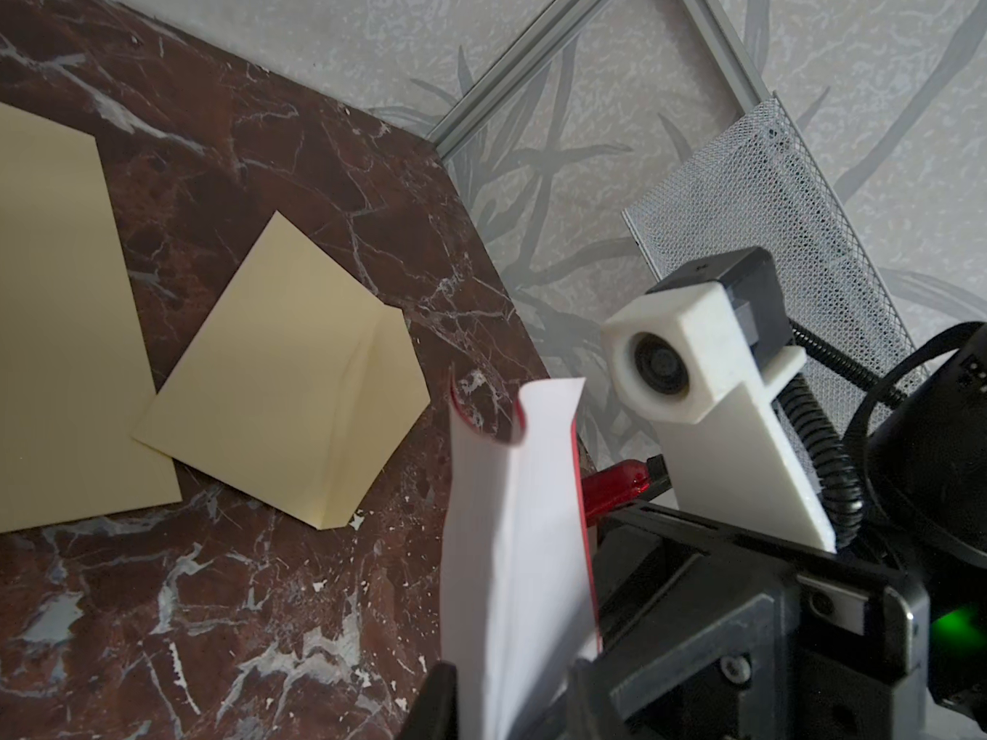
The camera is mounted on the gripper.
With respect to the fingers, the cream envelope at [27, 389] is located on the left.
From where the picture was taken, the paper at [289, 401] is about 33.0 centimeters away.
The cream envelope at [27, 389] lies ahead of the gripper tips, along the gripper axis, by 13.9 centimeters.
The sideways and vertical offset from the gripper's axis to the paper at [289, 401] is 15.3 centimeters left and 5.8 centimeters down.
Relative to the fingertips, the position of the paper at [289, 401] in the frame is higher.
